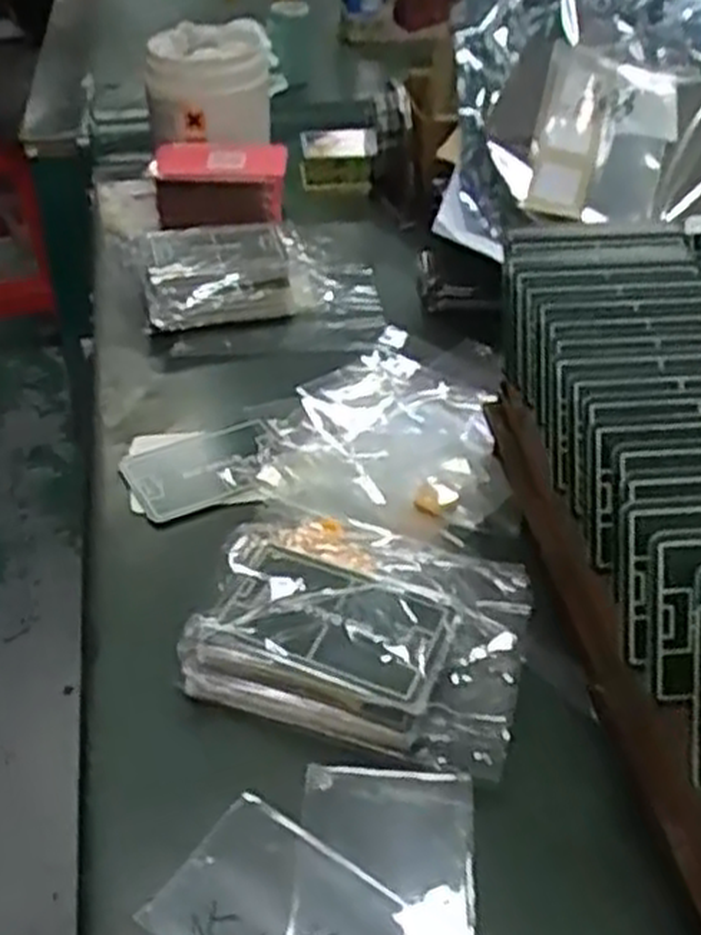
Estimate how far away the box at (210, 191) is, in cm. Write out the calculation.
Endpoints: (150, 175), (285, 175)
Real size ≈ 10.0 cm
Apparent size = 285 - 150 = 135 px
Focal length ≈ 940 px
Distance from the camera = focal length * real size / apparent size = 940 * 10.0 / 135 = 69.6 cm
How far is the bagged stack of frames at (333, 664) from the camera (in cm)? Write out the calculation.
Endpoints: (182, 631), (514, 719)
Real size ≈ 13.7 cm
Apparent size = sqrt((514 - 182)^2 + (719 - 631)^2) = 343 px
Distance from the camera = focal length * real size / apparent size = 940 * 13.7 / 343 = 37.5 cm
